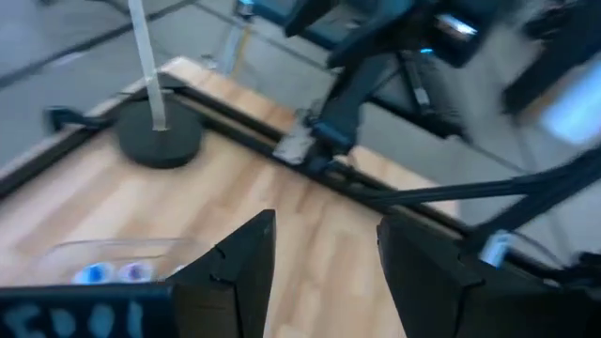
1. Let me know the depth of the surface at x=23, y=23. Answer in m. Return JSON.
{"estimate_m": 2.078}
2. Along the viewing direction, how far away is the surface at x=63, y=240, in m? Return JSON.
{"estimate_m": 0.431}
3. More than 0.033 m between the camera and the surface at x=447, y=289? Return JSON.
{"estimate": true}
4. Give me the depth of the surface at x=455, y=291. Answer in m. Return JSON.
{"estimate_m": 0.064}
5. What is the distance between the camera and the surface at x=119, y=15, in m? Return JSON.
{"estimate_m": 2.554}
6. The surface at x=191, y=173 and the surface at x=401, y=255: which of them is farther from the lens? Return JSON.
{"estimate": "surface at x=191, y=173"}
